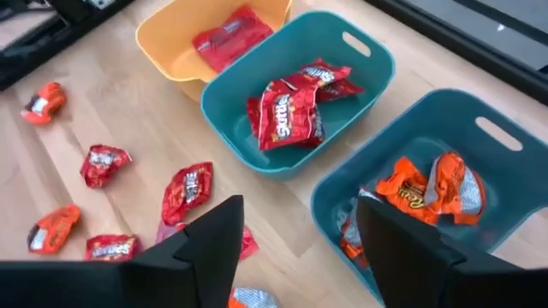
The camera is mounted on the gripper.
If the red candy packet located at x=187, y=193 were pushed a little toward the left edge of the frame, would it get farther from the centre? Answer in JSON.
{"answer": "yes"}
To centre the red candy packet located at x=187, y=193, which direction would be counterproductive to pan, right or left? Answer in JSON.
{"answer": "right"}
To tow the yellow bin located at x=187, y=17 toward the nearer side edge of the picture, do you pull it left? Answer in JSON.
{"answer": "yes"}
